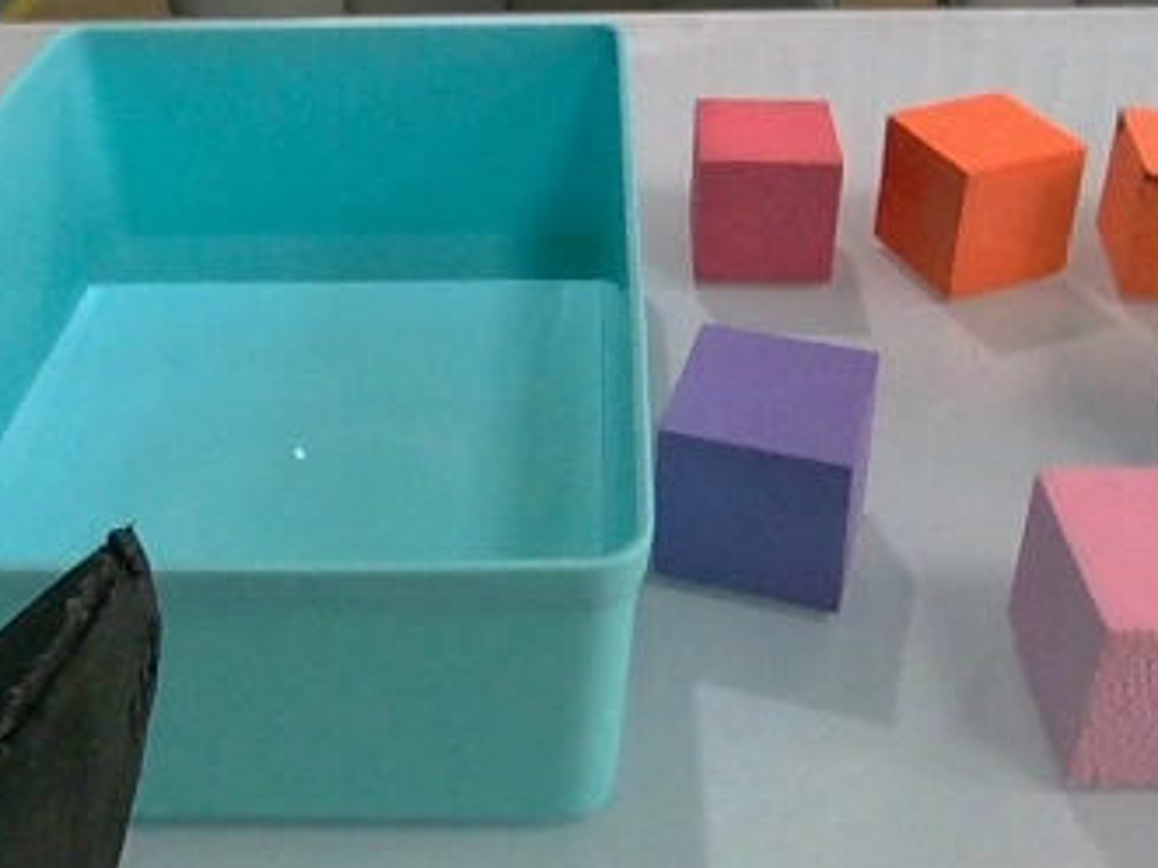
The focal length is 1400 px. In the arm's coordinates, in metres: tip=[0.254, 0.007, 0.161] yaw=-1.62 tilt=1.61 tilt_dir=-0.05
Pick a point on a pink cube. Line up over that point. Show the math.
Pink cube: pixel (1152, 617)
Spot straight below the gripper: below the image
Gap right in the image ~ 0.145 m
Gap up in the image ~ 0.179 m
Image right, in the arm's axes = (cos(yaw), sin(yaw)) = (cos(-1.62), sin(-1.62)) = (-0.049, -0.999)
Image up, in the arm's axes = (-sin(yaw), cos(yaw)) = (0.999, -0.049)
Move = gap right * image right + gap up * image up = 0.145 * (-0.049, -0.999) + 0.179 * (0.999, -0.049) = (0.172, -0.154) m
New position = tip + move = (0.254, 0.007) + (0.172, -0.154) = (0.426, -0.147) m
Distance to move = sqrt(0.172**2 + (-0.154)**2) = 0.231 m
Lined up to begin with (within 0.02 m)? 0.231 >= 0.02, so no
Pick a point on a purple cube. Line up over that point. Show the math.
Purple cube: pixel (764, 463)
Spot straight below the gripper: below the image
Gap right in the image ~ 0.058 m
Gap up in the image ~ 0.247 m
Image right, in the arm's axes = (cos(yaw), sin(yaw)) = (cos(-1.62), sin(-1.62)) = (-0.049, -0.999)
Image up, in the arm's axes = (-sin(yaw), cos(yaw)) = (0.999, -0.049)
Move = gap right * image right + gap up * image up = 0.058 * (-0.049, -0.999) + 0.247 * (0.999, -0.049) = (0.244, -0.070) m
New position = tip + move = (0.254, 0.007) + (0.244, -0.070) = (0.498, -0.063) m
Distance to move = sqrt(0.244**2 + (-0.070)**2) = 0.254 m
Lined up to begin with (within 0.02 m)? 0.254 >= 0.02, so no
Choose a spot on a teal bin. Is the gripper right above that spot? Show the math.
Teal bin: pixel (372, 698)
Spot straight below the gripper: below the image
Gap right in the image ~ -0.046 m
Gap up in the image ~ 0.163 m
Image right, in the arm's axes = (cos(yaw), sin(yaw)) = (cos(-1.62), sin(-1.62)) = (-0.049, -0.999)
Image up, in the arm's axes = (-sin(yaw), cos(yaw)) = (0.999, -0.049)
Move = gap right * image right + gap up * image up = -0.046 * (-0.049, -0.999) + 0.163 * (0.999, -0.049) = (0.165, 0.038) m
New position = tip + move = (0.254, 0.007) + (0.165, 0.038) = (0.419, 0.045) m
Distance to move = sqrt(0.165**2 + 0.038**2) = 0.169 m
Lined up (within 0.02 m)? 0.169 >= 0.02, so no
